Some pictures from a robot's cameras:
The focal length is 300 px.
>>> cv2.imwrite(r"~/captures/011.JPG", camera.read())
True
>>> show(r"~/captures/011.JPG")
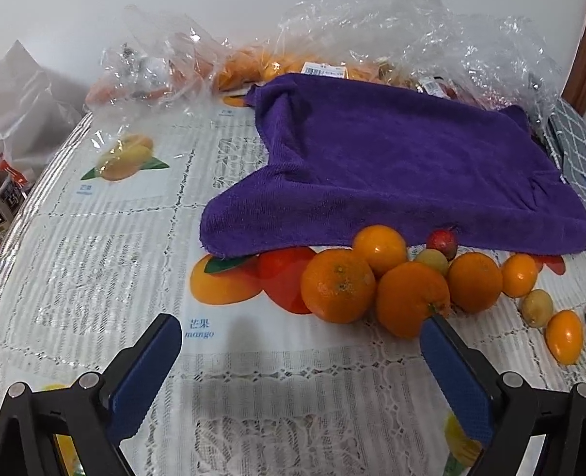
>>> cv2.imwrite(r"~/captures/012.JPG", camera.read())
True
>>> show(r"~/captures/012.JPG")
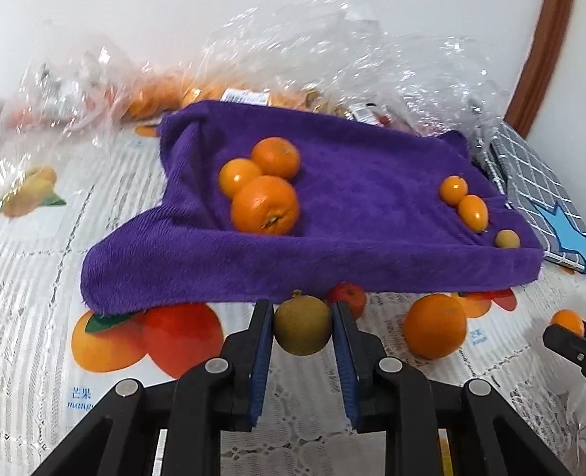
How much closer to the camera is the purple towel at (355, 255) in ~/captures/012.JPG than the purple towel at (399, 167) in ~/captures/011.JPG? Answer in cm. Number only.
9.5

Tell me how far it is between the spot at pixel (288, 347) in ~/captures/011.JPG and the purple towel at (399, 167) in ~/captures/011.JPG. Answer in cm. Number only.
19.1

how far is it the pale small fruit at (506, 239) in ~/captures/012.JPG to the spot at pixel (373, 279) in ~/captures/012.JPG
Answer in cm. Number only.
17.7

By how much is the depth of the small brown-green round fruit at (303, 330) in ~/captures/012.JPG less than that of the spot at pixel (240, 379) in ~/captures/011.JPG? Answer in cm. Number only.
3.3

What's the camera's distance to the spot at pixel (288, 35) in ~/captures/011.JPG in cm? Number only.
34.4

